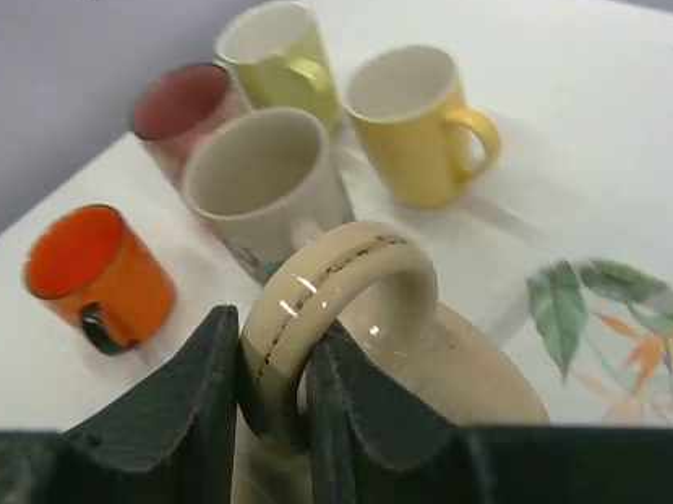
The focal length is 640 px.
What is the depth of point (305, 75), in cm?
48.1
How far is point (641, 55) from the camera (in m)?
0.505
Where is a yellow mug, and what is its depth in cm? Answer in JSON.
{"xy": [404, 98], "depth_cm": 47.0}
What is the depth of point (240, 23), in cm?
54.0
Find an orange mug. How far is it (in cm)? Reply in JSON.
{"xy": [80, 255], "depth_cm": 52.2}
